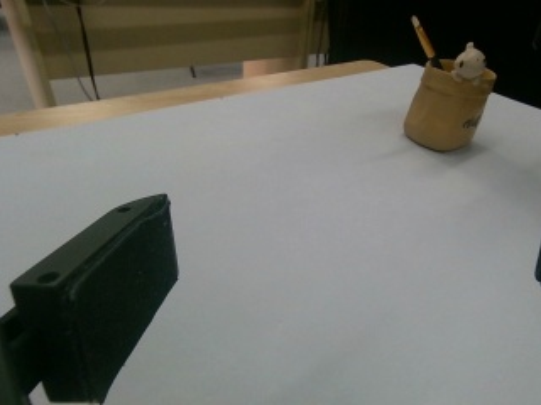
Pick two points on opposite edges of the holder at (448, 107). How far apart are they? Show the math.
Actual span ≈ 6.9 cm
Opposite edges: (416, 92), (479, 117)
Span in pixels = √((479 - 416)² + (117 - 92)²) = 68 px
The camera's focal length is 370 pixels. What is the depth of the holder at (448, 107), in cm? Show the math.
Depth = focal length × actual span / span in pixels = 370 × 6.9 / 68 = 37.5 cm
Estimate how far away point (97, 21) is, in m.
1.283
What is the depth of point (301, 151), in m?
0.354
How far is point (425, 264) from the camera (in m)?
0.247
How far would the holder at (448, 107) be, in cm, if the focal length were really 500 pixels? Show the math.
Depth = focal length × actual span / span in pixels = 500 × 6.9 / 68 = 50.7 cm
